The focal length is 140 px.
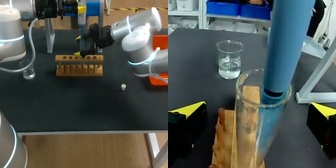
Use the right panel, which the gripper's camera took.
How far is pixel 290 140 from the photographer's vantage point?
0.825 ft

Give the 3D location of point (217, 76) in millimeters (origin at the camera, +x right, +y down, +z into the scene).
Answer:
(-93, -18, 371)

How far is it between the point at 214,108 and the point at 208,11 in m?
1.57

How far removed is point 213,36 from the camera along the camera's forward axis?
55.2 cm

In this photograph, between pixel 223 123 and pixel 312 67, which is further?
pixel 312 67

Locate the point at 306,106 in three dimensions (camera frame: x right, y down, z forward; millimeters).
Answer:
(128, 57, 320)

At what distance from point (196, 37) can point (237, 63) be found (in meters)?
0.30

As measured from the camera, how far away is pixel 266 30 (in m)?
1.97

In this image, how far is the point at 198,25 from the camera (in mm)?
1790

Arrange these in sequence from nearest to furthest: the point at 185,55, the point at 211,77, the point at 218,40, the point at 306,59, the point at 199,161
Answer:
the point at 199,161 < the point at 211,77 < the point at 185,55 < the point at 306,59 < the point at 218,40

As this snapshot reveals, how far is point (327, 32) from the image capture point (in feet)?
7.18

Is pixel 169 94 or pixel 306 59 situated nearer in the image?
pixel 169 94

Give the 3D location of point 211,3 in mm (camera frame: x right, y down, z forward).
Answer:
(-489, -917, 1414)

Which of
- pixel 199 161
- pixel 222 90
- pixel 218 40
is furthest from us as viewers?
pixel 218 40

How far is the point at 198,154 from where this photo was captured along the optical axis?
211 mm

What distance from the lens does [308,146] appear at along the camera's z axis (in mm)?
240

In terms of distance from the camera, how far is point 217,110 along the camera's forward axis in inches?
11.44

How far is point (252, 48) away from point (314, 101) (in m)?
0.30

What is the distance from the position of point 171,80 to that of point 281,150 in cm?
30.3

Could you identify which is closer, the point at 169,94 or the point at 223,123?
the point at 223,123

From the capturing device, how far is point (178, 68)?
0.37 meters

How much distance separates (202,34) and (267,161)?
0.53 meters

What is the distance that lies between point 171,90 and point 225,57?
6.27 inches
